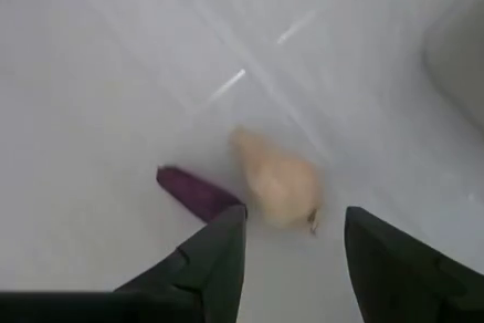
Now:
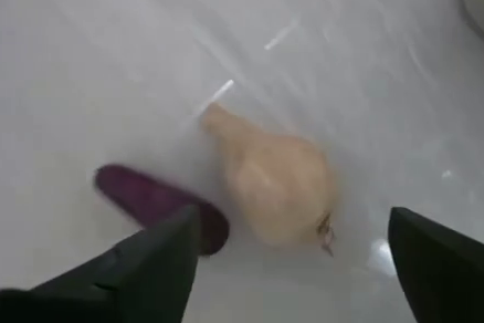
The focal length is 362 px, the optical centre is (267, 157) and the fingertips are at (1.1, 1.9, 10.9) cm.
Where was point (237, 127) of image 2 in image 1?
[256, 145]
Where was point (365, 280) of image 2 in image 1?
[338, 255]
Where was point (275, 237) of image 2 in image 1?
[279, 223]
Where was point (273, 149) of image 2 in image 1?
[281, 164]
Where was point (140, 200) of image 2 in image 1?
[189, 195]
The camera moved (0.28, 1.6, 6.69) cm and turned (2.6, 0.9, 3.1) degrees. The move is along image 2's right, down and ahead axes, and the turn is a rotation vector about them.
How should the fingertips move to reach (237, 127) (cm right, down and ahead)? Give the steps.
In image 1: (256, 145)
Lens distortion: small
Without the rotation = (256, 145) rotated by (-2.6, -0.9, -3.1) degrees = (250, 162)
Disparity in y = 162 - 127 = 35 px
Pixels from centre = 162 - 157 = 5 px
Depth = (focal length * move down - pixels from centre * move ahead) / disparity = (362 * 1.6 - 5 * 6.69) / 35 = (579.2 - 33.45) / 35 = 545.75 / 35 = 15.6 cm
Right of the camera = (x - centre x) * depth / focal length = (237 - 267) * 15.6 / 362 = -1.3 cm
Down from the camera = (y - centre y) * depth / focal length = (127 - 157) * 15.6 / 362 = -1.3 cm
Offset = (right, down, depth) - fingertips = (-1.3, -1.3, 15.6) - (1.1, 1.9, 10.9) = (-2.4, -3.2, 4.7) cm
Between the fingers? no
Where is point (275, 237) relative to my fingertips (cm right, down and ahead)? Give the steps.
In image 1: (279, 223)
Lens distortion: small
Without the rotation = (279, 223) rotated by (-2.6, -0.9, -3.1) degrees = (277, 239)
Disparity in x = 277 - 275 = 2 px, too small to triangulate
Depth by eye ~ 13.3 cm
Right of the camera = (x - centre x) * depth / focal length = (275 - 267) * 13.3 / 362 = 0.3 cm
Down from the camera = (y - centre y) * depth / focal length = (237 - 157) * 13.3 / 362 = 2.9 cm
Offset = (right, down, depth) - fingertips = (0.3, 2.9, 13.3) - (1.1, 1.9, 10.9) = (-0.8, 1.0, 2.4) cm
Between the fingers? no
